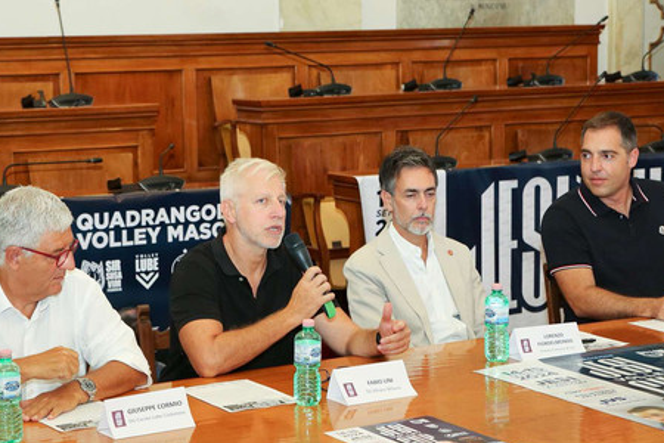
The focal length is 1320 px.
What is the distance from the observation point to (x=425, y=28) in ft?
30.5

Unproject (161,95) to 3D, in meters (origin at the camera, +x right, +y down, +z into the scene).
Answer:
(-1.07, -0.79, 8.35)

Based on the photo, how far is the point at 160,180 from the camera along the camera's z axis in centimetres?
555

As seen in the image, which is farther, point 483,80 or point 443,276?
point 483,80

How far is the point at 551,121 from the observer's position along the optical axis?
7743 mm

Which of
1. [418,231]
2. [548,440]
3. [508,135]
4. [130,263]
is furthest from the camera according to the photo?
[508,135]

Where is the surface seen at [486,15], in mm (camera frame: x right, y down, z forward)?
(1138, -1520, 9726)

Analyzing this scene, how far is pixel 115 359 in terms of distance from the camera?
306 centimetres

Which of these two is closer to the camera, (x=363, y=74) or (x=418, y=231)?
(x=418, y=231)

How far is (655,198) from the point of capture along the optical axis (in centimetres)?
434

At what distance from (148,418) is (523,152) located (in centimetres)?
411

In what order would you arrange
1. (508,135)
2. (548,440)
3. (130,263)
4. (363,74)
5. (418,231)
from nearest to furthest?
(548,440), (418,231), (130,263), (508,135), (363,74)

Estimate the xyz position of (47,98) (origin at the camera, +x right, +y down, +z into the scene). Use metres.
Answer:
(-1.71, -0.74, 8.06)

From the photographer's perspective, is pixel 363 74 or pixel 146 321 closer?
pixel 146 321

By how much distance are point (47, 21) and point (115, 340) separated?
5.42 metres

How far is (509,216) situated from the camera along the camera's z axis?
229 inches

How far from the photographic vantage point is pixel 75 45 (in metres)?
8.07

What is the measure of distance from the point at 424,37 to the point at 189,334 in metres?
6.20

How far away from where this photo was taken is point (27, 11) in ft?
26.6

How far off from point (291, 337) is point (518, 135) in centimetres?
430

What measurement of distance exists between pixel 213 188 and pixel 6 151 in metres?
1.47

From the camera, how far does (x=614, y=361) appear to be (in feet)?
10.1

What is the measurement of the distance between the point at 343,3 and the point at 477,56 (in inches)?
42.1
